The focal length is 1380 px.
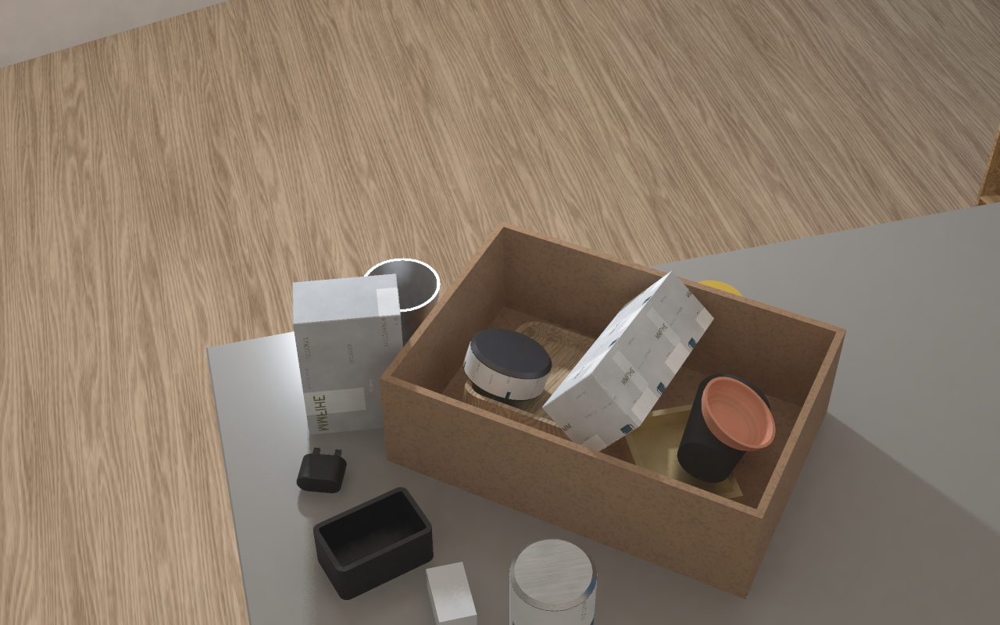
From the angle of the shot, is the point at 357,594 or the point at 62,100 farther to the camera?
the point at 62,100

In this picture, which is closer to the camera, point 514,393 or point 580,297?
point 514,393

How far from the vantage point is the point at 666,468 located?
1.38 m

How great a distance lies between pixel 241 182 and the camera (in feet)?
10.60

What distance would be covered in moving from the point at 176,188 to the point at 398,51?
75.5 centimetres

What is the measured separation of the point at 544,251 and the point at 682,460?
10.89 inches

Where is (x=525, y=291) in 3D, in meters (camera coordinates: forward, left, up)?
(1.522, -0.028, 0.023)

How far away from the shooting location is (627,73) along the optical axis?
3.55m

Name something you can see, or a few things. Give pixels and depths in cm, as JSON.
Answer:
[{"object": "bowl", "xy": [737, 415], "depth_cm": 132.8}, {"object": "box", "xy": [629, 365], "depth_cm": 127.9}]

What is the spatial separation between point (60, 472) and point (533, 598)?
1.69 metres

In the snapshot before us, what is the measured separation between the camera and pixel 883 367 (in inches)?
58.51

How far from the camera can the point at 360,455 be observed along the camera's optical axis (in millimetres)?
1400

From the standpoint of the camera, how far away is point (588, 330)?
1515mm

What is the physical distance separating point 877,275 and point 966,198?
5.648 ft

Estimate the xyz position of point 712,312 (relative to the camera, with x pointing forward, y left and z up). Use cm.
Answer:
(141.4, -21.8, 0.0)

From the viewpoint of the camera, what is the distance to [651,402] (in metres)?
1.27

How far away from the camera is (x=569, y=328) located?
1.53 metres
